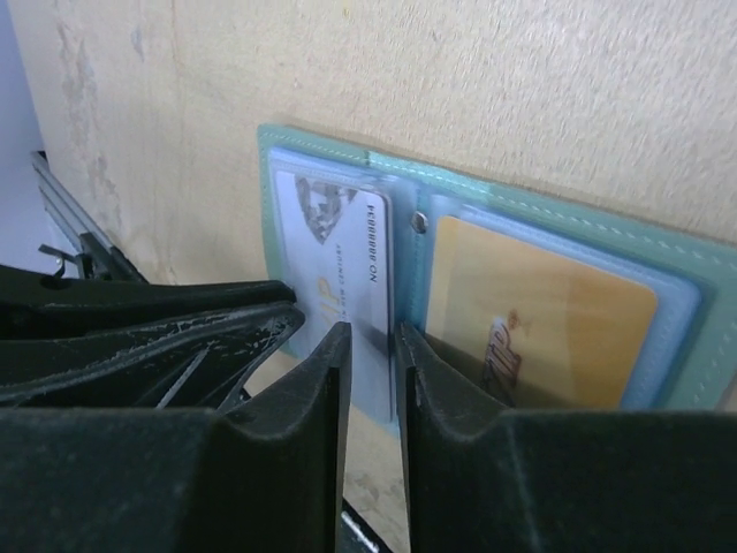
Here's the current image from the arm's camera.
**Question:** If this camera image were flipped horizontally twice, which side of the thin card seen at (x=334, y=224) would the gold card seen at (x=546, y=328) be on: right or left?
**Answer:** Right

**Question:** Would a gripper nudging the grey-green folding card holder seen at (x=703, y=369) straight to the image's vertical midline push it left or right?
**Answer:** Left

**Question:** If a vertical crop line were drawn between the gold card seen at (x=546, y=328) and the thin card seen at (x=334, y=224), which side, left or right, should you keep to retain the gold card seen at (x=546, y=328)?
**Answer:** Right

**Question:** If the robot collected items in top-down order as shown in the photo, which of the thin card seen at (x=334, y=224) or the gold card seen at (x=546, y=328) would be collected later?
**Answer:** The gold card

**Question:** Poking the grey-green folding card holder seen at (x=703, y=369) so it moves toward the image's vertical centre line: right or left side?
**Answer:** Right

